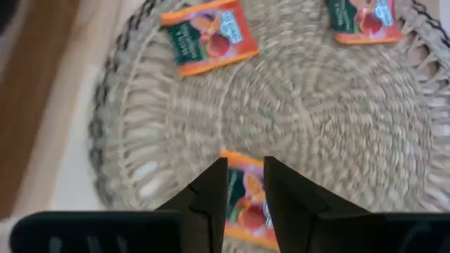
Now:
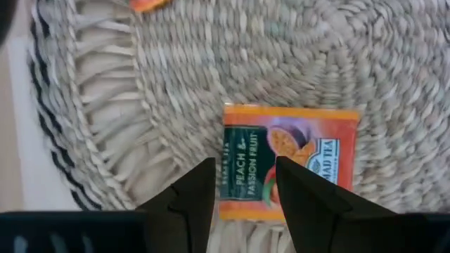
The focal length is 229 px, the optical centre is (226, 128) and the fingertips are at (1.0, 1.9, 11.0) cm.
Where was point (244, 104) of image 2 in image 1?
[233, 151]
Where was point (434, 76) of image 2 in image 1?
[356, 164]
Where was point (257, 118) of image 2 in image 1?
[240, 163]
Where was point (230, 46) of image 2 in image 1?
[234, 111]
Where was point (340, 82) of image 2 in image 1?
[298, 154]
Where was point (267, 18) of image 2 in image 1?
[261, 101]
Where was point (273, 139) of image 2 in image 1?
[246, 181]
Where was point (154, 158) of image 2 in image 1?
[161, 172]
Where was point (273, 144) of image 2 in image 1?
[246, 184]
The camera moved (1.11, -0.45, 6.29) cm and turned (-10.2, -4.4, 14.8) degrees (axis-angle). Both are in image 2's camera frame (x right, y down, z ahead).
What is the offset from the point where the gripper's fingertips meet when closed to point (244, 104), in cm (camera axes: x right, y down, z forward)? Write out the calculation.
Match in image 1: (233, 151)
Lens distortion: small
Without the rotation = (233, 151) rotated by (10.2, 4.4, -14.8) degrees = (251, 106)
Parallax in x = 251 − 244 = 7 px, too small to triangulate
Depth ≈ 13.5 cm
Right of the camera = (x − centre x) × depth / focal length = (244 − 226) × 13.5 / 229 = 1.1 cm
Down from the camera = (y − centre y) × depth / focal length = (104 − 128) × 13.5 / 229 = -1.4 cm
From the fingertips = (right, down, depth) − fingertips = (1.1, -1.4, 13.5) − (1.0, 1.9, 11.0) = (0.1, -3.3, 2.5) cm
Between the fingers? no
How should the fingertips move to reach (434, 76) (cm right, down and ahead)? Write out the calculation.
Match in image 1: (356, 164)
Lens distortion: small
Without the rotation = (356, 164) rotated by (10.2, 4.4, -14.8) degrees = (380, 86)
Parallax in x = 380 − 434 = -54 px
Pixels from centre = 380 − 226 = 154 px
Depth = (focal length × move right − pixels from centre × move ahead) / parallax = (229 × 1.11 − 154 × 6.29) / (-54) = (254.19 − 968.66) / (-54) = -714.47 / (-54) = 13.2 cm
Right of the camera ≈ 12.2 cm
Down from the camera ≈ -3.1 cm
From the fingertips = (right, down, depth) − fingertips = (12.2, -3.1, 13.2) − (1.0, 1.9, 11.0) = (11.2, -5.0, 2.2) cm
Between the fingers? no
